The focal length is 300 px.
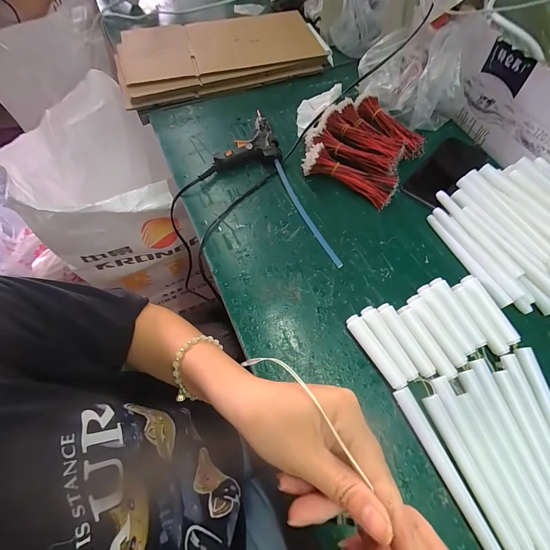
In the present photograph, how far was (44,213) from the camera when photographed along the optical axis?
0.469 m

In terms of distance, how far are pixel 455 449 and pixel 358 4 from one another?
770 mm

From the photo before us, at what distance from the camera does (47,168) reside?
557mm

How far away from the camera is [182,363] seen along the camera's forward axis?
255 mm

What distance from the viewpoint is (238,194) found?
464 mm

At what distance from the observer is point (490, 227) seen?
39.5cm

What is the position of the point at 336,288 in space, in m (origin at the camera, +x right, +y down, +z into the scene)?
(0.079, 0.018, 0.383)

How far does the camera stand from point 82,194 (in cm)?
59.5

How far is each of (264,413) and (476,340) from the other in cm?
27.7

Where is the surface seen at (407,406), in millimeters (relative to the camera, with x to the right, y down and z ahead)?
(137, 137, 308)

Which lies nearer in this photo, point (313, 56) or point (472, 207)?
point (472, 207)

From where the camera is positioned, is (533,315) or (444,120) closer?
(533,315)

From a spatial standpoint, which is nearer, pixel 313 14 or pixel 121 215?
pixel 121 215

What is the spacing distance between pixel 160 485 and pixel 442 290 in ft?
1.195

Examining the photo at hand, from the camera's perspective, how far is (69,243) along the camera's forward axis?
1.766ft

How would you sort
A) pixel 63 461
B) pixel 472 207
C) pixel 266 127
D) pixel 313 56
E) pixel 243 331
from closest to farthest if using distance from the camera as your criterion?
pixel 63 461 < pixel 243 331 < pixel 472 207 < pixel 266 127 < pixel 313 56

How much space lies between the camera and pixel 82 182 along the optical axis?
0.593m

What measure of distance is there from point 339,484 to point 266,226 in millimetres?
330

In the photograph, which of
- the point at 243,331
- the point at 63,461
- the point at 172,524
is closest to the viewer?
the point at 63,461

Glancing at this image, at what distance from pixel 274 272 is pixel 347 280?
0.097 metres

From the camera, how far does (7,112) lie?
3.490ft

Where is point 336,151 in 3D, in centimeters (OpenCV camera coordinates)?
(9.7, -19.6, 47.1)

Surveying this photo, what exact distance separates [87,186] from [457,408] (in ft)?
2.323
